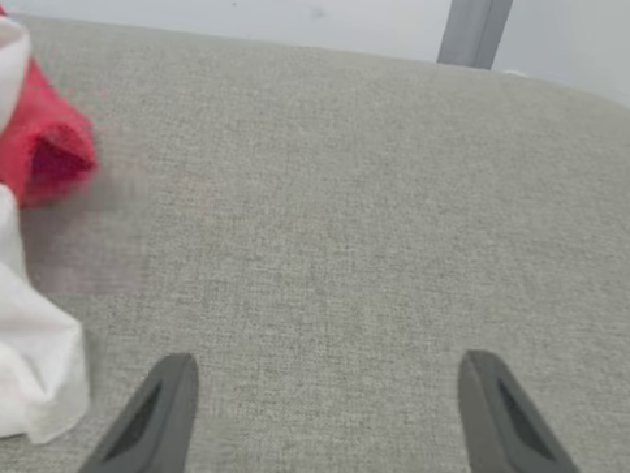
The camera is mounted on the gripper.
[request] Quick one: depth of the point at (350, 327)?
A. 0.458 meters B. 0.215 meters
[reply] B
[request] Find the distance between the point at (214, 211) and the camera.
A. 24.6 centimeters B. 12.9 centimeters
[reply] A
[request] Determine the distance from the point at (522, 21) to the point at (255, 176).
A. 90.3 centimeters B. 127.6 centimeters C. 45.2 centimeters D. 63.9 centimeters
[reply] C
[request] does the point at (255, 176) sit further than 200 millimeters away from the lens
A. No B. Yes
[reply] B
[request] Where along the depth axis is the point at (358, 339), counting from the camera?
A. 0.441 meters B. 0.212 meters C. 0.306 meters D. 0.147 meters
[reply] B
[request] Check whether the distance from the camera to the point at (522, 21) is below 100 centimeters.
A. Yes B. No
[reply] A
